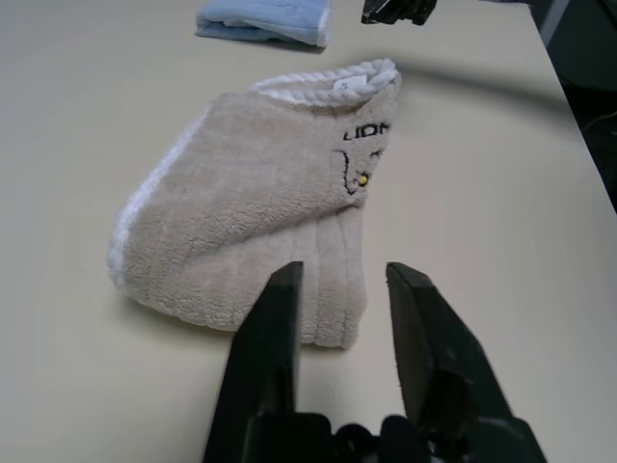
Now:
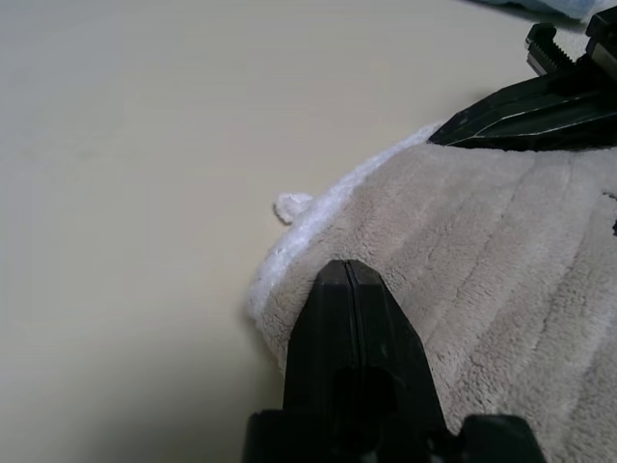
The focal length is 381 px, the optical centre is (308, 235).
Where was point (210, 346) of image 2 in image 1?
[72, 320]
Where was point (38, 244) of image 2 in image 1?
out of view
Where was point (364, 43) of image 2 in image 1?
[152, 100]
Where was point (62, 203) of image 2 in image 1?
out of view
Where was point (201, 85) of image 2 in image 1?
[24, 162]
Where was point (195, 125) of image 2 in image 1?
[27, 194]
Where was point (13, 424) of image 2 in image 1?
out of view
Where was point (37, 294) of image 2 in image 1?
out of view
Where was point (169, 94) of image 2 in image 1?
out of view
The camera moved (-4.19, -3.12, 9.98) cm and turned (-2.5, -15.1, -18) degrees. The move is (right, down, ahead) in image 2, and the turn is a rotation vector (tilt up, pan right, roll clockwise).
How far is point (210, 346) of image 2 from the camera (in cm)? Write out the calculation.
Same point in image 1: (72, 320)
Lens distortion: small
With the camera's turn undone = (72, 320) rotated by (2.5, 15.1, 18) degrees = (183, 241)
Disparity in y = 241 − 346 = -105 px
Pixels from centre = 241 − 235 = 6 px
Depth = (focal length × move down − pixels from centre × move ahead) / disparity = (381 × (-3.12) − 6 × 9.98) / (-105) = (-1188.72 − 59.88) / (-105) = -1248.6 / (-105) = 11.9 cm
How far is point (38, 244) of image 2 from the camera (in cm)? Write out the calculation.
Same point in image 1: out of view, so can't triangulate
Depth ≈ 14.3 cm
